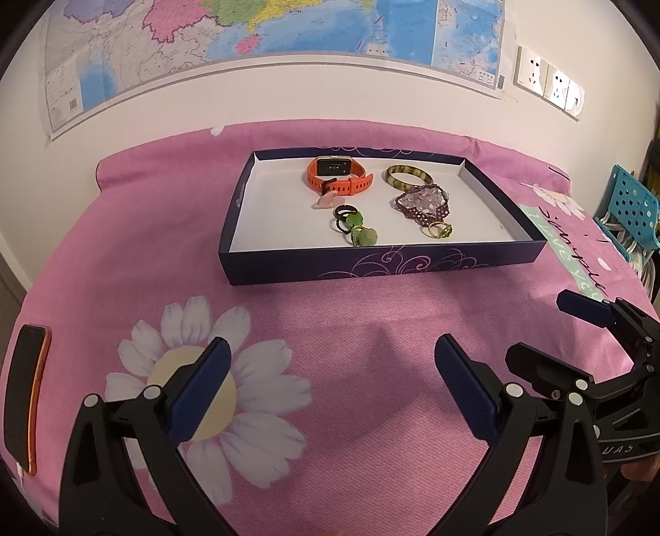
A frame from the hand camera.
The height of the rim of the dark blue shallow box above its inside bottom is 1 in.
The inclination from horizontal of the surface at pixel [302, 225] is 1°.
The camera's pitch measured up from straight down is 43°.
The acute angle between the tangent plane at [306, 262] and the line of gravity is 2°.
